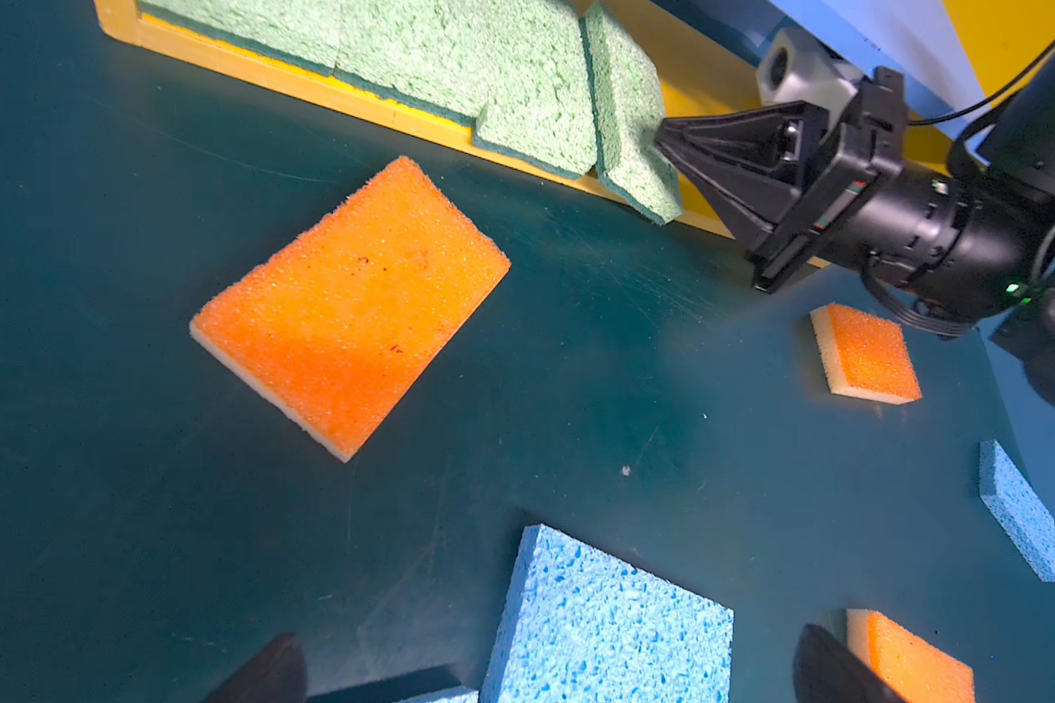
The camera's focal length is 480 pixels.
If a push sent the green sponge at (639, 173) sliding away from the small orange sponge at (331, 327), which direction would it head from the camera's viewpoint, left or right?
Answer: Right.
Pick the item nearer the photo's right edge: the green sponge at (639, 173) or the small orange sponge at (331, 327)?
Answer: The green sponge.
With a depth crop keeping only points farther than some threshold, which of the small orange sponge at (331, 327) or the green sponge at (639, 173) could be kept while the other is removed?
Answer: The green sponge.
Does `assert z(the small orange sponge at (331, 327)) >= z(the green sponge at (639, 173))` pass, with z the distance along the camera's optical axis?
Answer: No.
